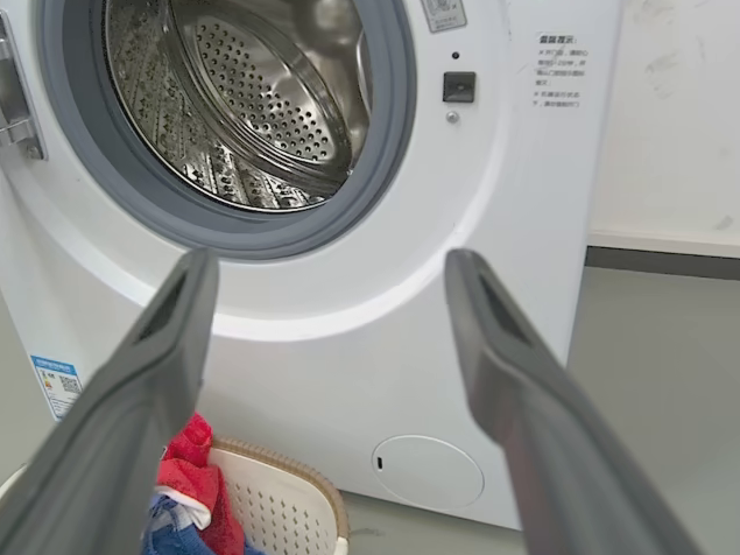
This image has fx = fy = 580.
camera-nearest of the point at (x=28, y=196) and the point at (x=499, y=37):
the point at (x=499, y=37)
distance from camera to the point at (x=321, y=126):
84.5 cm
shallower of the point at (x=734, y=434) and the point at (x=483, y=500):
the point at (x=483, y=500)
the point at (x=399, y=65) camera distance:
41.2 cm
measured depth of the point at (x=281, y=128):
85.6 cm
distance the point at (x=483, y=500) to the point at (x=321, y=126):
53.8 cm
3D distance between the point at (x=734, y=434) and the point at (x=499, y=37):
64.0 cm
